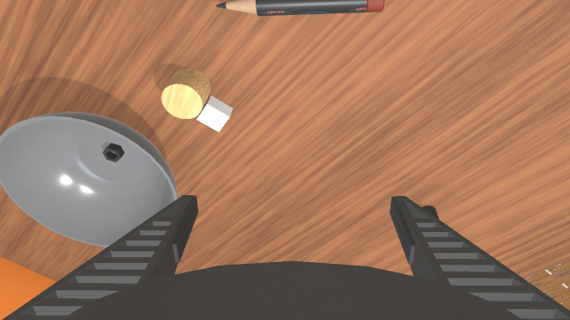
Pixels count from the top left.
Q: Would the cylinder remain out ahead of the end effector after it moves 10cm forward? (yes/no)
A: yes
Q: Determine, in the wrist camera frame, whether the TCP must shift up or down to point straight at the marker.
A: Shift up, then it points at the marker.
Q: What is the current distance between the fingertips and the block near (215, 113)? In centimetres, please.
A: My estimate: 23.1cm.
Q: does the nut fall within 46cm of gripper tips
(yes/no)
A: yes
